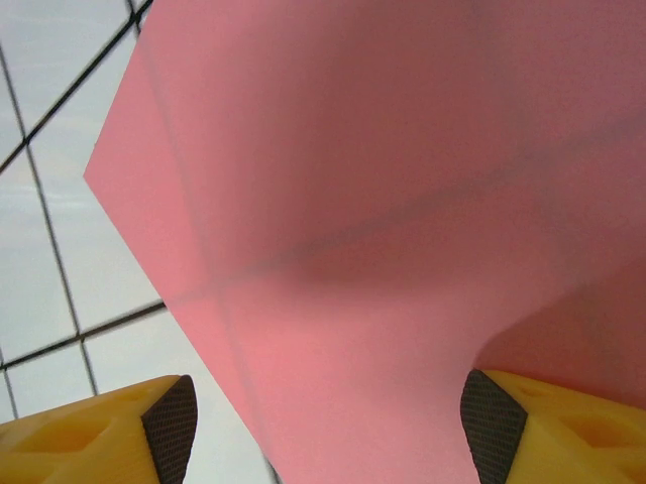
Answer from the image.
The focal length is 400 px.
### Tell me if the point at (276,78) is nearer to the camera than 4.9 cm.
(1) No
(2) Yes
1

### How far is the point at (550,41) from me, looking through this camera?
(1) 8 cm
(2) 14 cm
1

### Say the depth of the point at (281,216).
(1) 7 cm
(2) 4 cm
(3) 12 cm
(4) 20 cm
3

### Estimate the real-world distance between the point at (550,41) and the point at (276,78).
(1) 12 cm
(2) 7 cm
2

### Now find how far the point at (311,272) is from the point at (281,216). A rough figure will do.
2 cm

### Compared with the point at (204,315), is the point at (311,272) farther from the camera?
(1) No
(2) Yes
1

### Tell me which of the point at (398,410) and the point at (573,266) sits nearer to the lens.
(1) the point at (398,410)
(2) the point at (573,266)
2

